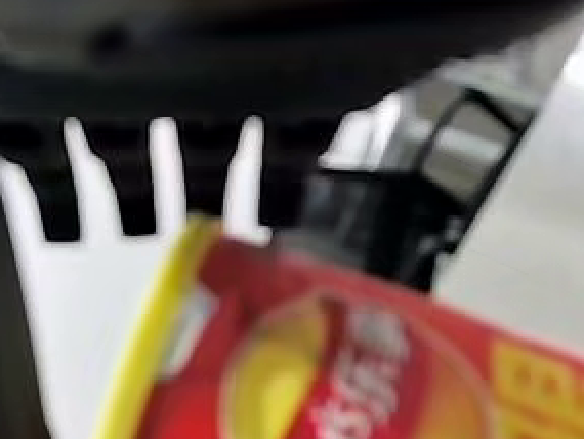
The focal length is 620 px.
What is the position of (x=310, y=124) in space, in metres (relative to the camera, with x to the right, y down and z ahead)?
(0.003, -0.019, 0.128)

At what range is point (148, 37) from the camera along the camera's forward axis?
7.1cm

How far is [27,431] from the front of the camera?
85mm

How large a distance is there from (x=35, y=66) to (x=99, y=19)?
0.011m

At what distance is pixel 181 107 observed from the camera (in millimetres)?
84

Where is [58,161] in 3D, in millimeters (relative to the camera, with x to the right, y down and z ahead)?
(-46, -12, 116)

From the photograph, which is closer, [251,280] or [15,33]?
[15,33]

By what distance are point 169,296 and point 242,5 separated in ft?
0.250

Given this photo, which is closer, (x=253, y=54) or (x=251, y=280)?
(x=253, y=54)

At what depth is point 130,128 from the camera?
123 mm

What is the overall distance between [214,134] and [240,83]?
0.164 feet

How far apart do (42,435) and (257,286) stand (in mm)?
57

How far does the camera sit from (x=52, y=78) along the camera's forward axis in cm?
6.5

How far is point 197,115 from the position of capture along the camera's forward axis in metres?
0.091

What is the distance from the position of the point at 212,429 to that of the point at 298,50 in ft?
0.270

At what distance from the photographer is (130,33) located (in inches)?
2.77

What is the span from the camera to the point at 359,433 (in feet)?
0.410

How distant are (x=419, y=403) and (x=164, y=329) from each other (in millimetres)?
53

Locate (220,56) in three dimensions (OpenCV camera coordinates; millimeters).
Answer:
(-9, -20, 75)

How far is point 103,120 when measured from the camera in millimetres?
81
